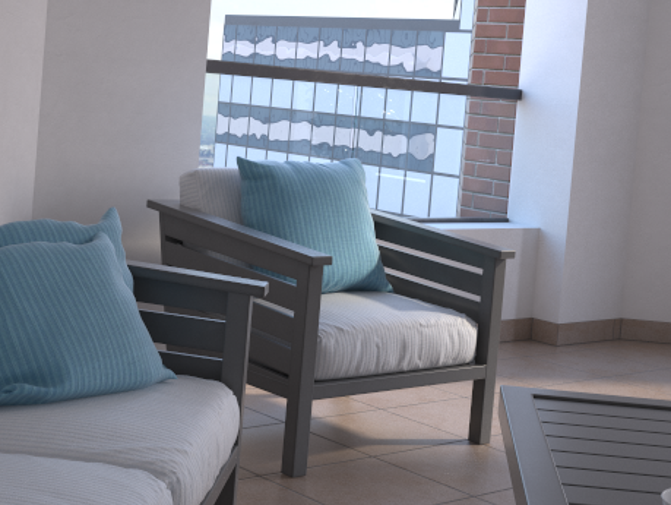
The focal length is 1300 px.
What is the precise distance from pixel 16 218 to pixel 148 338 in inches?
51.8

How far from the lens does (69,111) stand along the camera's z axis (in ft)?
13.0

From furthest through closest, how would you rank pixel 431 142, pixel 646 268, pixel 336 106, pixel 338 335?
pixel 646 268 → pixel 431 142 → pixel 336 106 → pixel 338 335

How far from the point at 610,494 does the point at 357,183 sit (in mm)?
2228

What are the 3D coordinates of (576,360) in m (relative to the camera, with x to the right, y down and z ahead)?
(1.00, 0.45, 5.39)

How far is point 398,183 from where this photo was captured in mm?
5388

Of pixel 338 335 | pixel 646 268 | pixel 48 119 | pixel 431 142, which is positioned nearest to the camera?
pixel 338 335

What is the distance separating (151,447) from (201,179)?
175 cm

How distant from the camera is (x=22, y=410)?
2.36 metres

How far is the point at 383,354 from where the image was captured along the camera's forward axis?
12.0 ft

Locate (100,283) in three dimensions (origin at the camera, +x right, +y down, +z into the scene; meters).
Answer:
(-0.46, 0.06, 2.59)

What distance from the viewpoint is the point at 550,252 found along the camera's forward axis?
5.68 metres

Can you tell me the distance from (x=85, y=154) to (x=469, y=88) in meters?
2.08

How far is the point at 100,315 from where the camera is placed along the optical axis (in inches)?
99.9

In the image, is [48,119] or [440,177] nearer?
[48,119]

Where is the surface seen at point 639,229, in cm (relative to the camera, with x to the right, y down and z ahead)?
(139, -11, 590)

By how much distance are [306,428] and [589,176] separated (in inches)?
102

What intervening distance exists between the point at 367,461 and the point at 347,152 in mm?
1776

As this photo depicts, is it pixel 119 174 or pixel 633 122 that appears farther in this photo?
pixel 633 122

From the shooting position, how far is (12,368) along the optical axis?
2.39 meters

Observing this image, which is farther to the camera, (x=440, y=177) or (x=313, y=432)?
(x=440, y=177)

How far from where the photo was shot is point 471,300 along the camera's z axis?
4018 millimetres

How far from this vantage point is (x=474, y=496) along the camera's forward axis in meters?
3.45
